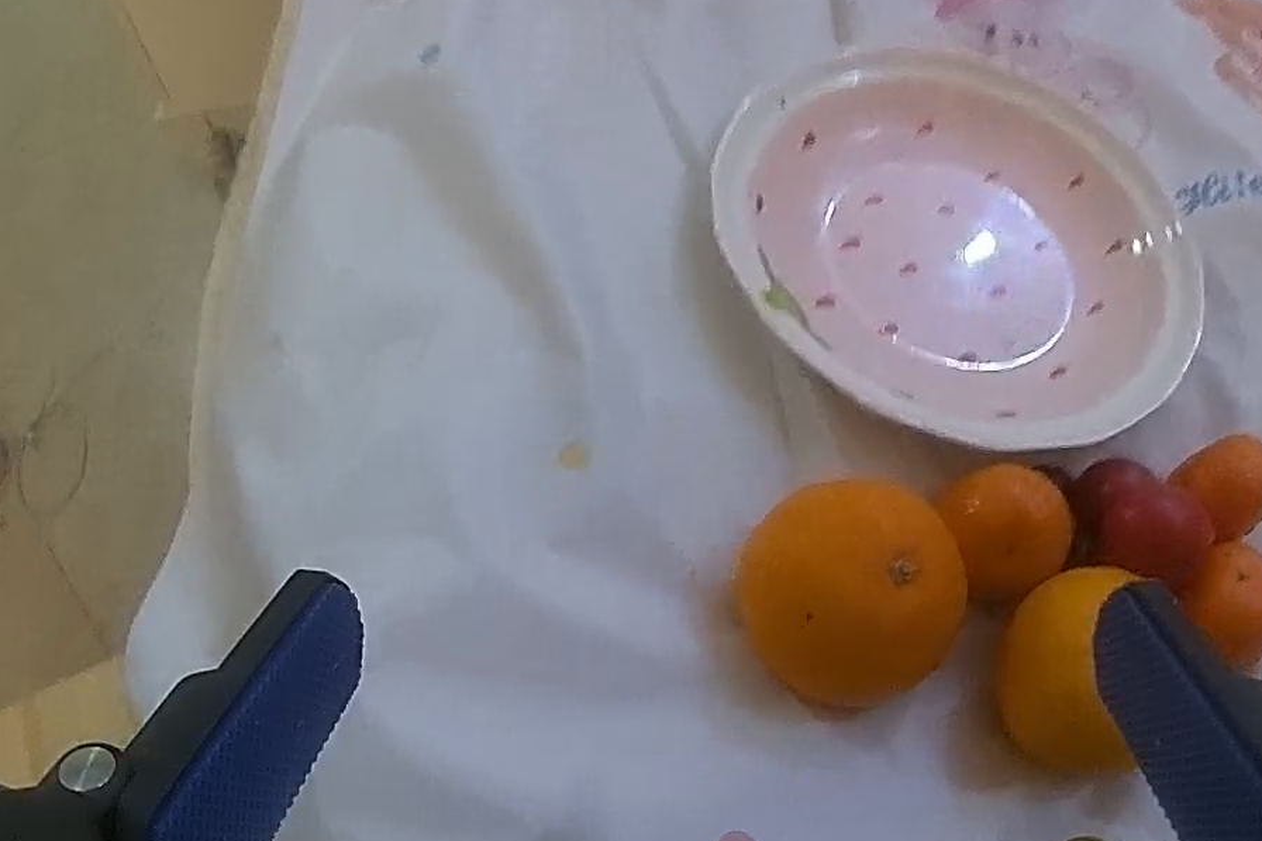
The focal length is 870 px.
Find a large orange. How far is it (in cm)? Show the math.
Location: (848, 578)
Edges: (749, 631), (957, 548)
Apparent size = √((957 - 749)² + (631 - 548)²) = 224 px
Real size ≈ 5.9 cm
Depth = focal length × real size / apparent size = 870 × 5.9 / 224 = 22.9 cm
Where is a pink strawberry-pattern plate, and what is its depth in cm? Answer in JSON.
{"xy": [934, 228], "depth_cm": 34.5}
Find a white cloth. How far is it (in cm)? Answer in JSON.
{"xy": [496, 388], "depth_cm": 26.2}
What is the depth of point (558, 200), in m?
0.305
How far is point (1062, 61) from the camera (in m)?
0.405
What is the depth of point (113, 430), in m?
0.783
